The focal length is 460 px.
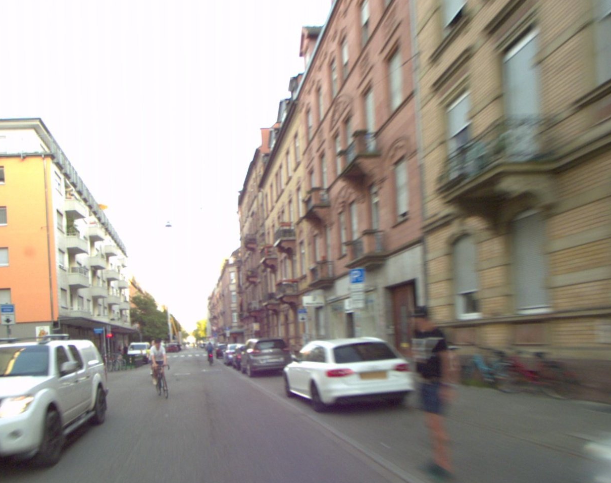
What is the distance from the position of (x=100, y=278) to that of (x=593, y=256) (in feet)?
138

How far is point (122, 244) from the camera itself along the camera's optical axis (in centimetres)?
5711

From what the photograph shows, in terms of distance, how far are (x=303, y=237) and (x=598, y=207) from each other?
20.9 meters

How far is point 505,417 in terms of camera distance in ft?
26.8

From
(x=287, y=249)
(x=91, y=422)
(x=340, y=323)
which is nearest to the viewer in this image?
(x=91, y=422)

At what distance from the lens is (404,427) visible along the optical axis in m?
7.67

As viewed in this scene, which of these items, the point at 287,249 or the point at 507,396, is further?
the point at 287,249

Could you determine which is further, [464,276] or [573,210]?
[464,276]

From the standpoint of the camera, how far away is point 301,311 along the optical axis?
86.9ft

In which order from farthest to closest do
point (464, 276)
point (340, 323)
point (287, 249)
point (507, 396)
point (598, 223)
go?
point (287, 249) > point (340, 323) > point (464, 276) > point (507, 396) > point (598, 223)

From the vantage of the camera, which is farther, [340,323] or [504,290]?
[340,323]

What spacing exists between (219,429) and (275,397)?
177 inches

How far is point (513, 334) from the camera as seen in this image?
35.4 ft

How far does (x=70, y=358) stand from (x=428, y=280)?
33.9ft

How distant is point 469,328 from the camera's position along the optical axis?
1217 cm

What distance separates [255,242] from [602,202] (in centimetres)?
3968

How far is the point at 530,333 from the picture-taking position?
1026 cm

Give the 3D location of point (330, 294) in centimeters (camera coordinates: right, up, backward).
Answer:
(109, -268, -2353)

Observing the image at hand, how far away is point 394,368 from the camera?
8.50 meters

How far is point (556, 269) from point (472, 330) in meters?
2.90

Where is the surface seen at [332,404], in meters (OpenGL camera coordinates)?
(0.47, -2.93, -8.13)

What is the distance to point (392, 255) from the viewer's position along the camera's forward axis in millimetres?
16580

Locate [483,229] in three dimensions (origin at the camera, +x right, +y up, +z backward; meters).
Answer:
(4.03, 0.14, -12.09)
